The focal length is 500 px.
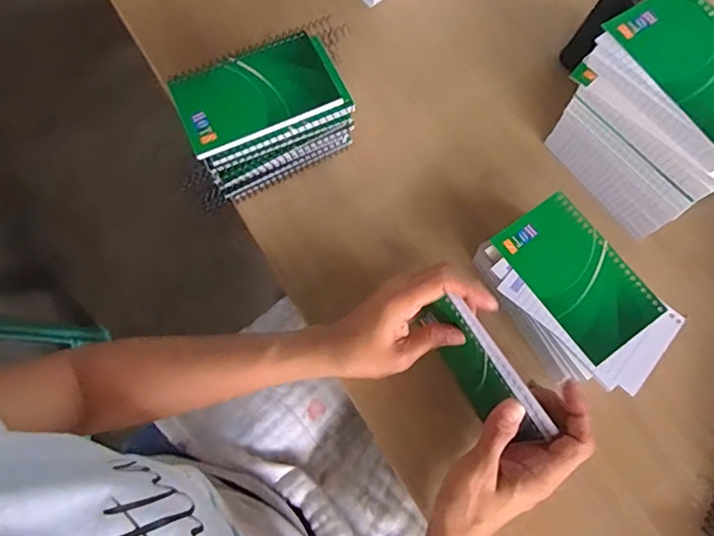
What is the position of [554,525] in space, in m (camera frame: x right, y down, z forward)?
(0.165, 0.215, 0.416)

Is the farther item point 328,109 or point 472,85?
point 472,85

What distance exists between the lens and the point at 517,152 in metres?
0.515

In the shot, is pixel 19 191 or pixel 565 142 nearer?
pixel 565 142

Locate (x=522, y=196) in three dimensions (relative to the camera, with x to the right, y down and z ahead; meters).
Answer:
(0.164, -0.071, 0.492)

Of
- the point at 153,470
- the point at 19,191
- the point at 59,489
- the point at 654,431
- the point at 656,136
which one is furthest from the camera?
the point at 19,191

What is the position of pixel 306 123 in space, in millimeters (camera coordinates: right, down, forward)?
(-43, -123, 425)

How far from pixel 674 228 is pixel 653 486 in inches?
9.32

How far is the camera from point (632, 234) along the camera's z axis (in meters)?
0.475

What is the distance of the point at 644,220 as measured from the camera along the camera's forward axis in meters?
0.456

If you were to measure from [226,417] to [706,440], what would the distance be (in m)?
0.467

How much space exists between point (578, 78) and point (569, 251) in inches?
5.55

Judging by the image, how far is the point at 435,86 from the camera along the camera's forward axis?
54.5cm

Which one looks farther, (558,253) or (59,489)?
(558,253)

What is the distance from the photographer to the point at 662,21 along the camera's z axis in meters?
0.376

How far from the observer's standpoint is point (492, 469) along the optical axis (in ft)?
1.074

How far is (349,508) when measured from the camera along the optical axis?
21.80 inches

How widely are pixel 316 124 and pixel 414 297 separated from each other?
0.178 metres

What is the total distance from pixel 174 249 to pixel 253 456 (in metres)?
1.174

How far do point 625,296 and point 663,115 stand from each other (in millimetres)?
141

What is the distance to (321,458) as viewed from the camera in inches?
23.32

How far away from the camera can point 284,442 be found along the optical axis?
0.583 meters

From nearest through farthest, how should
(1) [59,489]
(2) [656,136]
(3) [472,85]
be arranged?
(1) [59,489], (2) [656,136], (3) [472,85]
